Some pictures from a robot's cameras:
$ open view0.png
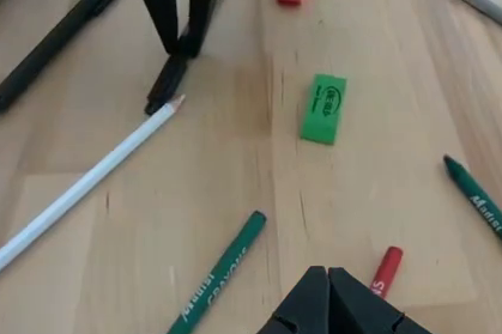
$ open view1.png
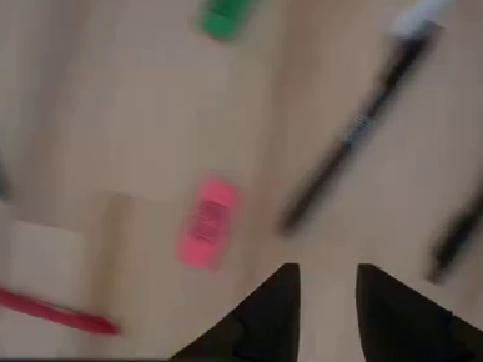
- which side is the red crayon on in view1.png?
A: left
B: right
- A
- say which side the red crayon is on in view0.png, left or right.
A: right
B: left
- A
